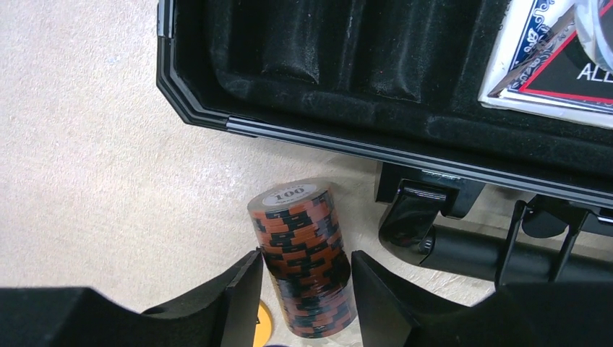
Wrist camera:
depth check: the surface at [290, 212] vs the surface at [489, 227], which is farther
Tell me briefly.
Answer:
The surface at [489, 227] sits farther back.
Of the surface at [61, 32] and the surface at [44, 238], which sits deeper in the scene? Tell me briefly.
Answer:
The surface at [44, 238] is more distant.
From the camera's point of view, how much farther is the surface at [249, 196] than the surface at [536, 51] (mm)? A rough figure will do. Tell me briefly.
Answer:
Close to 61mm.
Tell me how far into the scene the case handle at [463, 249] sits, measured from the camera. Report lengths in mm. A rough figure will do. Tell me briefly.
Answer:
The case handle at [463, 249] sits about 144mm away.
